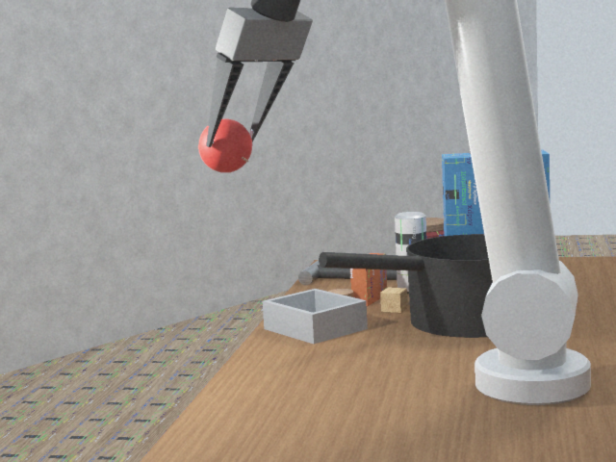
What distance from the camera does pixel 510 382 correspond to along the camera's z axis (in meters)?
1.271

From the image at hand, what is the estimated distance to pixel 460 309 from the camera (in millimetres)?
1553

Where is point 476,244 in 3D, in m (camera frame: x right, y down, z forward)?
(0.271, 0.022, 1.726)

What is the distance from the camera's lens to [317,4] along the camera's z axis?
520.6 cm

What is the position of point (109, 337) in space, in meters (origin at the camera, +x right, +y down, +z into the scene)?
(-0.825, 0.442, 4.472)

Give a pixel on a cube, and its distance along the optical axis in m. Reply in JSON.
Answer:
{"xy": [394, 299], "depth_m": 1.712}

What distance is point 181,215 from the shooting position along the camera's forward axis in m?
4.699

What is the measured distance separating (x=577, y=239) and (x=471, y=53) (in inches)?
197.74

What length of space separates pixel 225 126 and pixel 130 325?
10.809 ft

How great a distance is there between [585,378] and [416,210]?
182.95 inches

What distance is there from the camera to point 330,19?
528.5 centimetres

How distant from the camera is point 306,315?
1.571 m

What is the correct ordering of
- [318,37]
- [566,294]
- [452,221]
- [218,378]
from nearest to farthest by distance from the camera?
[566,294] < [218,378] < [452,221] < [318,37]

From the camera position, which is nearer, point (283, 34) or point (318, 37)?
point (283, 34)

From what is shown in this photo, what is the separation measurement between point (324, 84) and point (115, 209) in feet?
4.515

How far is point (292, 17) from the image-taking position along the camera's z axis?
1.295m

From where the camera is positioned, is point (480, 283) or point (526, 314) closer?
point (526, 314)

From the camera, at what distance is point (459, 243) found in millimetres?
1728
